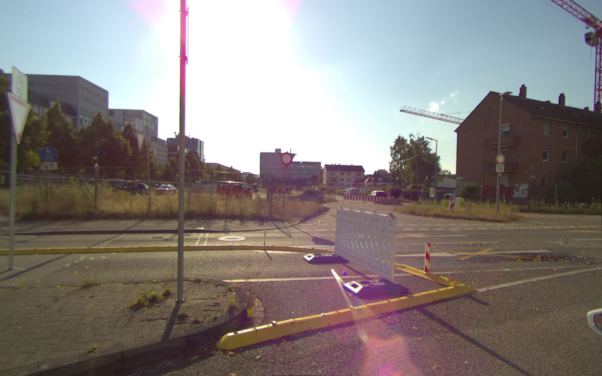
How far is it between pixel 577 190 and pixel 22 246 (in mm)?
41995

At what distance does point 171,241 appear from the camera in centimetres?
782

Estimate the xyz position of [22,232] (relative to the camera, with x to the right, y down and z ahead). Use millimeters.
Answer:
(-8063, 1164, 8869)

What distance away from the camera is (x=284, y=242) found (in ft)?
26.9

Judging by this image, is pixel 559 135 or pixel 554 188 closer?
pixel 554 188

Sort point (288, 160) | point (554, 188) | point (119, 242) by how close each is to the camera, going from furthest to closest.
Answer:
point (554, 188), point (288, 160), point (119, 242)

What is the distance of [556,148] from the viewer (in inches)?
1377

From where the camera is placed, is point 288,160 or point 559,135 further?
point 559,135

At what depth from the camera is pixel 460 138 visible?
134 feet

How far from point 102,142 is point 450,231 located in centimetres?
5508

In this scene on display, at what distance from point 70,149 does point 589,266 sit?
53.7m

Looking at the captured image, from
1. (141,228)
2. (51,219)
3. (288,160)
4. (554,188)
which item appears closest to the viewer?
(141,228)

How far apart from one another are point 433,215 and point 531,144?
74.6 ft

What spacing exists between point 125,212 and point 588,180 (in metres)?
40.0

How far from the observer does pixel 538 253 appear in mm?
7568

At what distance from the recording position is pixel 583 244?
898 centimetres

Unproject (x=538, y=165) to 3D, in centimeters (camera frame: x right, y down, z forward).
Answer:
(2573, -263, 3383)

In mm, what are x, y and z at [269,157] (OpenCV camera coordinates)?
(-1614, -1524, 14734)

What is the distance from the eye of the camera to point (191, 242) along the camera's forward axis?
24.7ft

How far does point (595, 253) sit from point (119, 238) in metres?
12.0

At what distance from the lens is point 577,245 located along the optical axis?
343 inches

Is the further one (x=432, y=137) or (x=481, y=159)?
(x=481, y=159)

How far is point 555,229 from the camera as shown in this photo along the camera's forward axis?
1241cm
